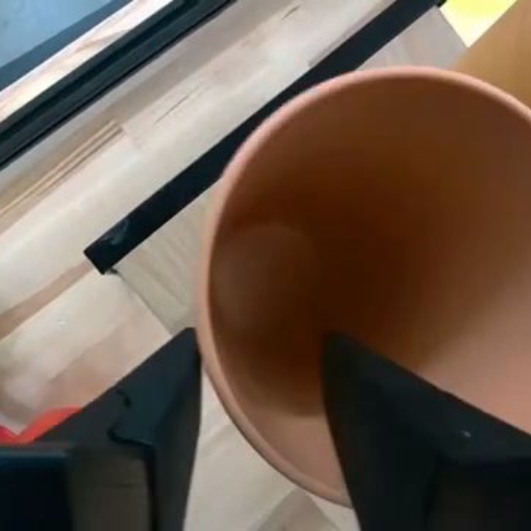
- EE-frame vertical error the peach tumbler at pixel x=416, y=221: 2.3cm up
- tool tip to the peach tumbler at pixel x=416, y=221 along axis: 3.0cm
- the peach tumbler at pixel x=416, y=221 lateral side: right
